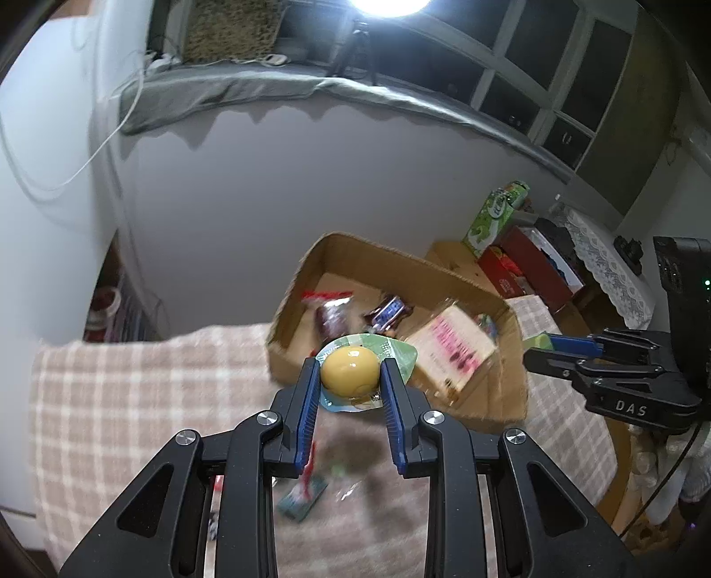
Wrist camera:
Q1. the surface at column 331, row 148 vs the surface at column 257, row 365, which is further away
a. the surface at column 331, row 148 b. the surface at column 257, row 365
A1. a

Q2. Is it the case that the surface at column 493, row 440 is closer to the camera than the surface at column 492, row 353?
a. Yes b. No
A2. a

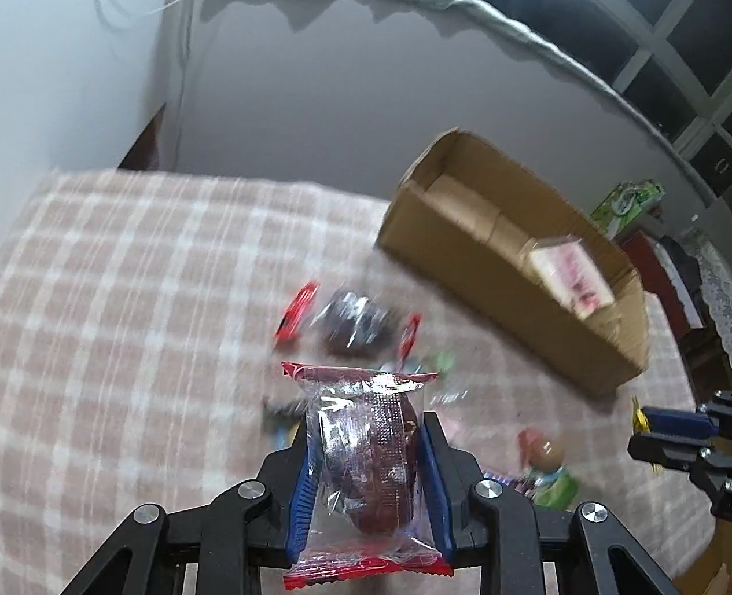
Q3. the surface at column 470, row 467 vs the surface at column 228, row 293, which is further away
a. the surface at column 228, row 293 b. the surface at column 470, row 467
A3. a

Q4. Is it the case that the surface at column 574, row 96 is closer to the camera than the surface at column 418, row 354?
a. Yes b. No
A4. b

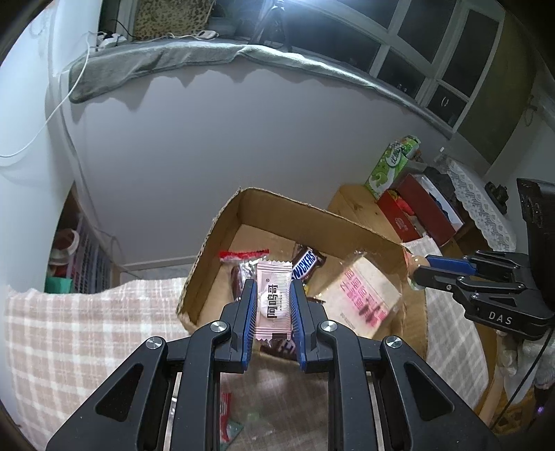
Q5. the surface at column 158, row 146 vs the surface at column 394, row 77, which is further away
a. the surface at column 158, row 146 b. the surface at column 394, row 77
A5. b

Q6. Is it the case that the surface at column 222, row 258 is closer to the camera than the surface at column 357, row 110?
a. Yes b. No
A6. a

